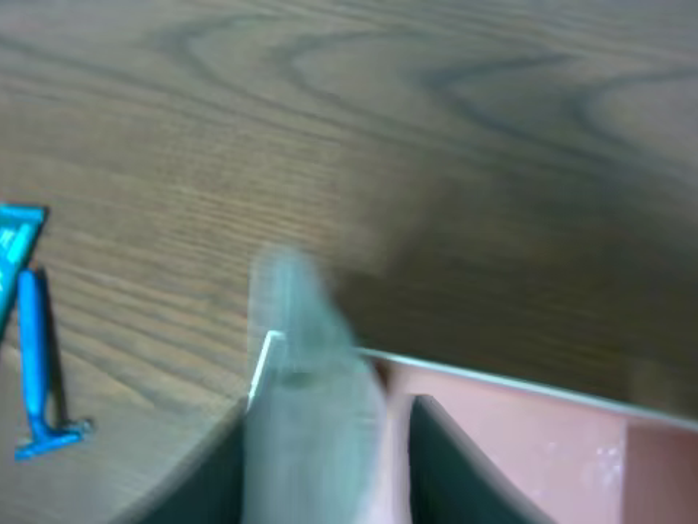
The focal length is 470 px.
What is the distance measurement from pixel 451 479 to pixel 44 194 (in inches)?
13.82

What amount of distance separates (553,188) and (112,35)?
1.109 feet

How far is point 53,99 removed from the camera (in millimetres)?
340

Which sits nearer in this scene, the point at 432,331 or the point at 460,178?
the point at 432,331

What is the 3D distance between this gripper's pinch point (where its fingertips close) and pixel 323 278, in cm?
20.1

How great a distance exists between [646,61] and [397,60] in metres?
0.17

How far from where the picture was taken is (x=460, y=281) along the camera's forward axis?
0.29 m

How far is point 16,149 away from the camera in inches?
13.07

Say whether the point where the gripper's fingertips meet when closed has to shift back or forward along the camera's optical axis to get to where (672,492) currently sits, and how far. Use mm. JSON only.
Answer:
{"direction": "forward", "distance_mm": 111}

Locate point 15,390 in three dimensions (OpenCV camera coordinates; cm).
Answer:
(-20.9, 8.1, 28.7)

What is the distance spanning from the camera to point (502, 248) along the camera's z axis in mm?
293

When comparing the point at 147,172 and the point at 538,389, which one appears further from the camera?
the point at 147,172

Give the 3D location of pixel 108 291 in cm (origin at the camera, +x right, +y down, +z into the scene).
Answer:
(-15.6, 1.9, 30.0)

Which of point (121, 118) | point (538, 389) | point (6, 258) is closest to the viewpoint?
point (538, 389)

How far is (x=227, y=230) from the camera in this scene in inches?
12.06

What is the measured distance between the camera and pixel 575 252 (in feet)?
0.95

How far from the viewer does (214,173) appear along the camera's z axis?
1.040 feet

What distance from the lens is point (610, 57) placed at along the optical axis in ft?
1.06

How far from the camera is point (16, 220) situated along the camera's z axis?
307 millimetres

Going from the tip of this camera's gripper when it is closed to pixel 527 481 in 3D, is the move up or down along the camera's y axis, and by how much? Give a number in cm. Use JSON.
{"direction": "down", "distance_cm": 8.4}

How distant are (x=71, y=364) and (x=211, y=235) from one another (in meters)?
0.12

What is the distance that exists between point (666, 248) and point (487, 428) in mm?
154

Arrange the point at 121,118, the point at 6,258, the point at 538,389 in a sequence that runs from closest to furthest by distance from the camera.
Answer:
1. the point at 538,389
2. the point at 6,258
3. the point at 121,118

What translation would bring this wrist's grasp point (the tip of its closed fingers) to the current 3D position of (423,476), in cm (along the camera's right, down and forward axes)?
(1.5, 0.2, -1.5)

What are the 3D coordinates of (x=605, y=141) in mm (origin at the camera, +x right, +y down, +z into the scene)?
(166, -78, 307)

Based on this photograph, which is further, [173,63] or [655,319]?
[173,63]

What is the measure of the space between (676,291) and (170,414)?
0.31m
